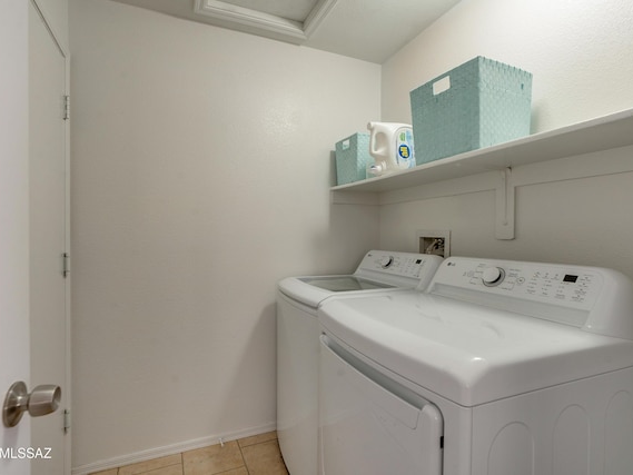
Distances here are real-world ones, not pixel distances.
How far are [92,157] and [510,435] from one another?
1.92 m

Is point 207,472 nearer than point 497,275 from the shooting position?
No

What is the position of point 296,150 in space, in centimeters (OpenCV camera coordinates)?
(-13, -54, 195)

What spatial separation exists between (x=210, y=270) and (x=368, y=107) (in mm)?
1495

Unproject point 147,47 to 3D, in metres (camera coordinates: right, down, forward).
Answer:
(-0.89, -1.00, 1.64)

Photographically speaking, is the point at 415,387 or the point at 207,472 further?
the point at 207,472

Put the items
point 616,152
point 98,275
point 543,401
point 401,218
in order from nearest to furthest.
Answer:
point 543,401
point 616,152
point 98,275
point 401,218

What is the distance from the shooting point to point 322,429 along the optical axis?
1133 millimetres

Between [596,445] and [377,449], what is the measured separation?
0.51 metres

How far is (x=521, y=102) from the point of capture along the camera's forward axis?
46.3 inches

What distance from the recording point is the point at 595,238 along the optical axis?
1.07 m

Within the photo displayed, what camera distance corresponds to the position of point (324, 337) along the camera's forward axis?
1.12m

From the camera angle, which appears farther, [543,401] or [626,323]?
[626,323]

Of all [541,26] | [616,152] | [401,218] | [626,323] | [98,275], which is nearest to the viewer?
[626,323]

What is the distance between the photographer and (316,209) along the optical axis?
202cm

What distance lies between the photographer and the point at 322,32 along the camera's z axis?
6.01ft

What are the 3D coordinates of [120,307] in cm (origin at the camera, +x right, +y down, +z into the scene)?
(-102, 36, 161)

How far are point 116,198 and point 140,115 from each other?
1.50 feet

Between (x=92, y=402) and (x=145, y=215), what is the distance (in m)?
0.98

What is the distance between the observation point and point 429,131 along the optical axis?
4.25 feet

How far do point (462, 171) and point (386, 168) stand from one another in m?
0.37

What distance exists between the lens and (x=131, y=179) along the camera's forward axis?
1.62 metres

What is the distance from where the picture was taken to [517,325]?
2.90ft
